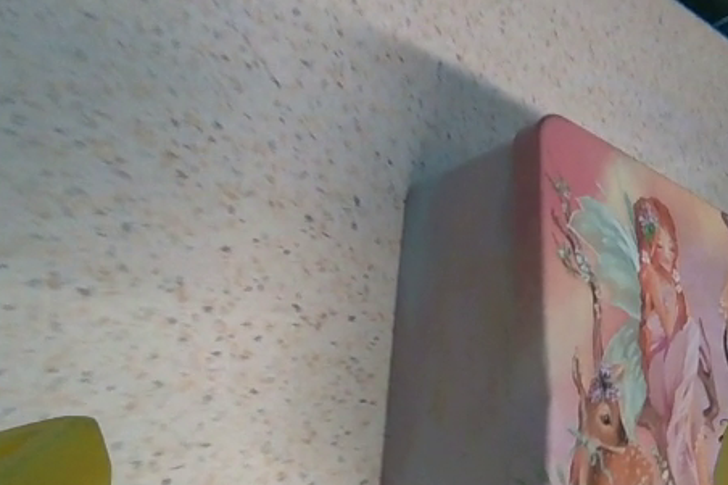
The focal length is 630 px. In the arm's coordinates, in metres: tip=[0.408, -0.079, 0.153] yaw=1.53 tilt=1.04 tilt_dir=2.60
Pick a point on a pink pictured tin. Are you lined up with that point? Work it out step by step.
Pink pictured tin: pixel (591, 319)
Spot straight below the gripper: (129, 460)
Error right in the picture ≈ 0.123 m
Error up in the picture ≈ 0.048 m
Picture right, in the arm's axes = (cos(yaw), sin(yaw)) = (cos(1.53), sin(1.53)) = (0.041, 0.999)
Picture up, in the arm's axes = (-sin(yaw), cos(yaw)) = (-0.999, 0.041)
Move = error right * picture right + error up * picture up = 0.123 * (0.041, 0.999) + 0.048 * (-0.999, 0.041) = (-0.043, 0.125) m
Goal = tip + move = (0.408, -0.079) + (-0.043, 0.125) = (0.365, 0.046) m
Length of the move = sqrt((-0.043)^2 + 0.125^2) = 0.132 m
Lined up (within 0.02 m)? 0.132 >= 0.02, so no
